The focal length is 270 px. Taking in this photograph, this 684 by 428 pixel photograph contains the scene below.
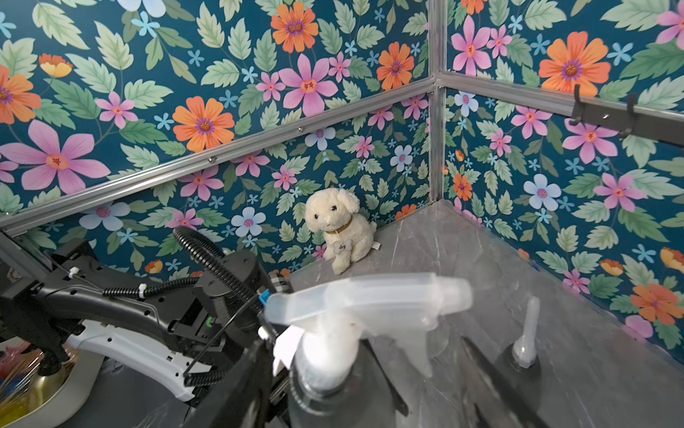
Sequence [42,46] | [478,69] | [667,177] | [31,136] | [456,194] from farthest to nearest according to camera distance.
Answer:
[456,194] > [478,69] > [31,136] > [42,46] > [667,177]

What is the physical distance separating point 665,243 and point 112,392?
115.9 centimetres

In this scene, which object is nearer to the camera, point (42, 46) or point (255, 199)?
point (42, 46)

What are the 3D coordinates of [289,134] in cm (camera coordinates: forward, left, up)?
(66.6, 12.7, 18.3)

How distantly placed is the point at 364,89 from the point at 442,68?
23.5cm

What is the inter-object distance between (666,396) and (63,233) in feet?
3.85

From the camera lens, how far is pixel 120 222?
63.2 centimetres

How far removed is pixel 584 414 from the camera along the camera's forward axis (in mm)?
468

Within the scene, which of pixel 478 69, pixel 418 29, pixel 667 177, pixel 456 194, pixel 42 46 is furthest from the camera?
pixel 456 194

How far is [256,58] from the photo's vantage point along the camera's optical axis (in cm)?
58.0

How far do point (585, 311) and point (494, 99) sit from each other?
1.618 ft

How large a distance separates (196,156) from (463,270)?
0.71 m

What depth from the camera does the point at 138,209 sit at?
634mm

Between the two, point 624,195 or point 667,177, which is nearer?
point 667,177

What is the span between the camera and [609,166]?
480mm

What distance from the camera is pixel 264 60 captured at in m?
0.59

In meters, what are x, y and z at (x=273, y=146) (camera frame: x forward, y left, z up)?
(0.690, 0.170, 0.161)

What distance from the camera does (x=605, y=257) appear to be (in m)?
0.55

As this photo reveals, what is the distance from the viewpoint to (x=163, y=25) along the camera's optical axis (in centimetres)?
49.8

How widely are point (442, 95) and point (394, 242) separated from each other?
0.44 m

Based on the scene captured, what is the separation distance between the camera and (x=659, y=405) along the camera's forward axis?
45.4 centimetres

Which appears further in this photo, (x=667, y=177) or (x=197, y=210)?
(x=197, y=210)

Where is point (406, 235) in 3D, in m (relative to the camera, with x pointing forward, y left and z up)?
(0.872, -0.210, -0.062)
